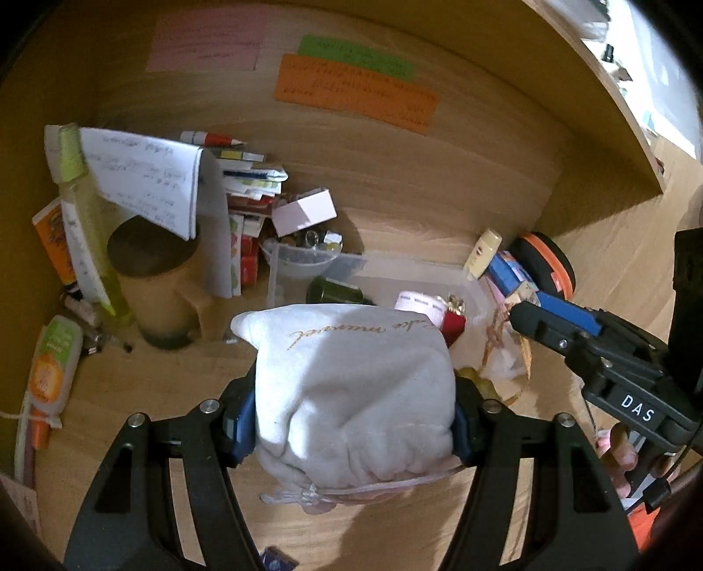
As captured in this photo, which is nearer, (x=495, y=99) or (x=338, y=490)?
(x=338, y=490)

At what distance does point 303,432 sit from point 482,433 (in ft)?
0.18

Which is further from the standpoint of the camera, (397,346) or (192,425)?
(397,346)

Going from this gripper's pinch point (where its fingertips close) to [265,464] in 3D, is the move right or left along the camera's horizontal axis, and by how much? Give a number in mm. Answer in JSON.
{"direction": "left", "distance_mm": 29}

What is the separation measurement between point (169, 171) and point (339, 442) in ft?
0.56

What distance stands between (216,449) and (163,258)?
6.48 inches

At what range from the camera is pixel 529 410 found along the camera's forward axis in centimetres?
27.5

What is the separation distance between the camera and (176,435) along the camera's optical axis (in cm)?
6.2

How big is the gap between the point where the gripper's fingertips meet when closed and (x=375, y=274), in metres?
0.20

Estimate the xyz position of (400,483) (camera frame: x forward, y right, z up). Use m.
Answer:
(0.072, 0.016, -0.068)

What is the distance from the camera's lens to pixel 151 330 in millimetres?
197

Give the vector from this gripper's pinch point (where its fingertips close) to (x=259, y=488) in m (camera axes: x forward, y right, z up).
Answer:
(0.029, -0.073, -0.128)

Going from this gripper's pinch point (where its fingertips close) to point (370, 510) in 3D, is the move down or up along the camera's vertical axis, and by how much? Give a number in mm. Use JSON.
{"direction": "down", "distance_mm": 154}

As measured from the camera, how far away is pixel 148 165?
12.6 cm

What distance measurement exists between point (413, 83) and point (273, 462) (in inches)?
15.13

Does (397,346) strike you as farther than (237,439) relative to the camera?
Yes

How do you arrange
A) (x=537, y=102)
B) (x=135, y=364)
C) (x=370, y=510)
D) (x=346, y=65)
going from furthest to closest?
(x=537, y=102), (x=346, y=65), (x=135, y=364), (x=370, y=510)

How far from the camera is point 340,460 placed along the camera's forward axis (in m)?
0.07

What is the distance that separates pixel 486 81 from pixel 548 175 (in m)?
0.24

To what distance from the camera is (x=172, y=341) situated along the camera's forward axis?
8.49 inches

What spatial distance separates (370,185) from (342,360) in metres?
0.32

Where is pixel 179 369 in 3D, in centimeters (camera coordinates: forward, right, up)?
(21.4, -16.6, -8.3)

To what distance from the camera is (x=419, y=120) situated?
30.5 cm

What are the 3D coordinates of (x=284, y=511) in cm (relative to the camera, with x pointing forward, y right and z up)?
(15.0, -5.3, -17.8)

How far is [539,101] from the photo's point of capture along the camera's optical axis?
0.919 ft

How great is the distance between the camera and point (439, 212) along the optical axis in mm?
413

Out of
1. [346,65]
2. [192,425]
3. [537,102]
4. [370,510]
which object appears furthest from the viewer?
[537,102]
